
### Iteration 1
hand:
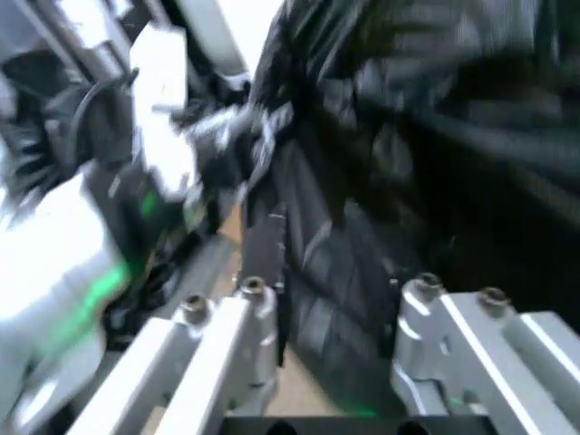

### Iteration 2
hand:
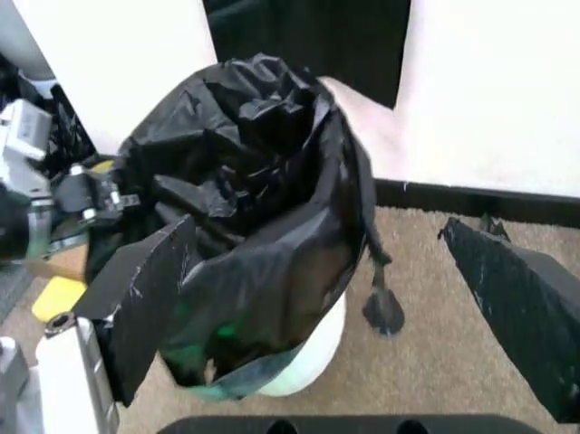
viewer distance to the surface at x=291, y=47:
18 inches
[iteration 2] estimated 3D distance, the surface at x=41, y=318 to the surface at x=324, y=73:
25 inches
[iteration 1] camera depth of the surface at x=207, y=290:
30 inches
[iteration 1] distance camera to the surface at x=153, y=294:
31 inches
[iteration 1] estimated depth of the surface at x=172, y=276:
31 inches
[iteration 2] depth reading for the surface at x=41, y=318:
22 inches
